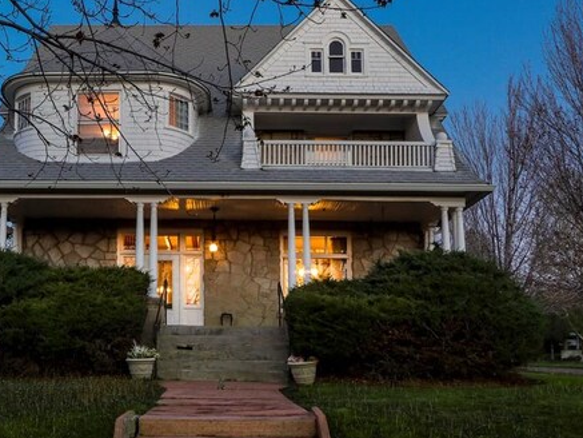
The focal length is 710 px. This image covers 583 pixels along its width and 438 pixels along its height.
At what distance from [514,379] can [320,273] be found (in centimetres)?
690

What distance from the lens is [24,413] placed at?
283 inches

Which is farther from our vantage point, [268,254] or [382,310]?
[268,254]

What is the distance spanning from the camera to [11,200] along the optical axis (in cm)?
1511

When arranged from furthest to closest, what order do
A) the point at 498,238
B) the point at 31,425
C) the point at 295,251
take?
the point at 498,238 > the point at 295,251 > the point at 31,425

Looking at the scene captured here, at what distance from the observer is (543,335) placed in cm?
1171

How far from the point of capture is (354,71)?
17779mm

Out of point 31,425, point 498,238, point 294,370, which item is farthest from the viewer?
point 498,238

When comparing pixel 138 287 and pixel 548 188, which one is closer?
pixel 138 287

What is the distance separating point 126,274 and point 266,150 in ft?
17.7

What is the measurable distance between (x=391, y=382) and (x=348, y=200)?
5.98 meters

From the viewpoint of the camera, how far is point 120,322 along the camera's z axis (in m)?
11.5

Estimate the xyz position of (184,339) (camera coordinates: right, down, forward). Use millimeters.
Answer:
(-1959, 2216, 12952)

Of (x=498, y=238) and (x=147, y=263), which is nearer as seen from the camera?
(x=147, y=263)

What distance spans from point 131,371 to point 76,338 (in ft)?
3.35

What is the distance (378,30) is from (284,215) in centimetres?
510

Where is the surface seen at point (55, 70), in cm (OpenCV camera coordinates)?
(-563, -355, 1671)

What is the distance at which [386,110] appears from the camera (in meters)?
17.5

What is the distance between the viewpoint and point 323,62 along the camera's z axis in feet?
58.1

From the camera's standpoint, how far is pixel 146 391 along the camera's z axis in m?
8.98

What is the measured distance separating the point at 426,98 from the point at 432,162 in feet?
5.48

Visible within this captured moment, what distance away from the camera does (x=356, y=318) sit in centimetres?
1113

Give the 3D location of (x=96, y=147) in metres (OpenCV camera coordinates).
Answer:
(-4.50, -1.65, 16.23)
